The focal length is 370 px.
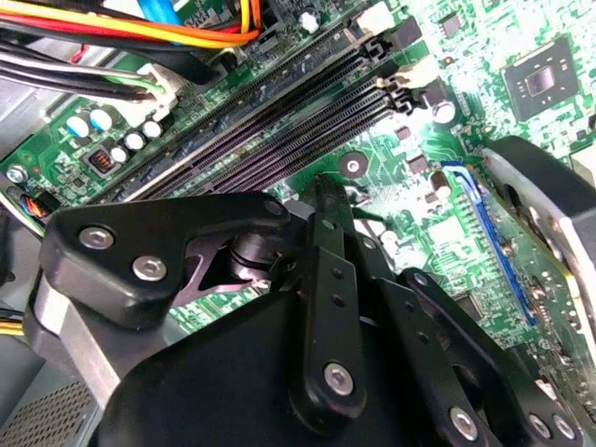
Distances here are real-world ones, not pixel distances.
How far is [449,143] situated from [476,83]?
2.3 centimetres

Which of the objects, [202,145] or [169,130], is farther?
[169,130]

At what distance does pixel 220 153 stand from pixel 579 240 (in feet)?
0.38

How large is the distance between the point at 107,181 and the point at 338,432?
0.14 metres

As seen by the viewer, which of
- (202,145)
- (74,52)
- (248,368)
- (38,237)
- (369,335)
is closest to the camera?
(248,368)

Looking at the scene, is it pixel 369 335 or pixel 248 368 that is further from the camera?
pixel 369 335

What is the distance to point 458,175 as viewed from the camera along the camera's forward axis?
134 millimetres

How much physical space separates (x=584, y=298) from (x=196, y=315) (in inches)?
6.71

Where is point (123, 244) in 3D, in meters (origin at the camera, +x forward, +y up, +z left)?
(0.074, -0.005, 0.035)

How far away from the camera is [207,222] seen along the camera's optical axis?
0.307ft

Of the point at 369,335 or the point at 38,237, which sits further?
the point at 38,237

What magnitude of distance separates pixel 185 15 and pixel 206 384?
0.375 feet

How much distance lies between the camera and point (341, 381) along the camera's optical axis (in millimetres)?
64

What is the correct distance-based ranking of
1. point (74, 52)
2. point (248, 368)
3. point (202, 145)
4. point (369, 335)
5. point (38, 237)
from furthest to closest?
point (38, 237)
point (74, 52)
point (202, 145)
point (369, 335)
point (248, 368)

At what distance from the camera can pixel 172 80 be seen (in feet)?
0.38

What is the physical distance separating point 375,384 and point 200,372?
1.43 inches

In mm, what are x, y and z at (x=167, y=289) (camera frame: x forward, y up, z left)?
(71, -13, 25)

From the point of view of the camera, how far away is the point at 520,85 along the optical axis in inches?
5.15

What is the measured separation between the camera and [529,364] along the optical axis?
0.20 metres

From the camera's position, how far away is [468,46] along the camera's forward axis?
0.408 ft

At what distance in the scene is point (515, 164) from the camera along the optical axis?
4.08 inches

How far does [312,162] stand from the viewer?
0.15 m

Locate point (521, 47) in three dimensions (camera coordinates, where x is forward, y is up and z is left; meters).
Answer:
(0.124, 0.059, -0.076)
